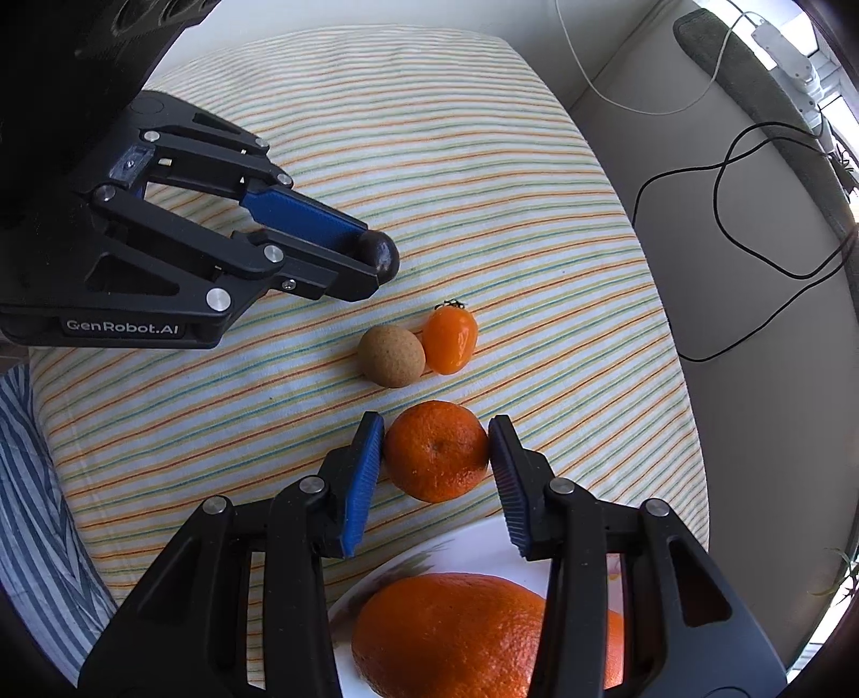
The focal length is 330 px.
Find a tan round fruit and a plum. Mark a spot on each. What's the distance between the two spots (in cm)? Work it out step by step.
Tan round fruit: at (391, 355), depth ≈ 13.2 cm
Plum: at (383, 256), depth ≈ 13.5 cm
Gap across the image ≈ 4.2 cm
Depth gap = 13.5 - 13.2 = 0.3 cm
Straight-line distance = sqrt(gap across the image^2 + depth gap^2) = sqrt(4.2^2 + 0.3^2) = 4.2 cm
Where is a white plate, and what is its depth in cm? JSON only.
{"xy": [472, 543], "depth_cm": 12.1}
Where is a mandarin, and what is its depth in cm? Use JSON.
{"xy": [436, 450], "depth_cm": 11.3}
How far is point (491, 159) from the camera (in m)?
0.185
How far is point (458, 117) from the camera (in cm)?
18.7
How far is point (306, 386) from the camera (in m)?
0.139
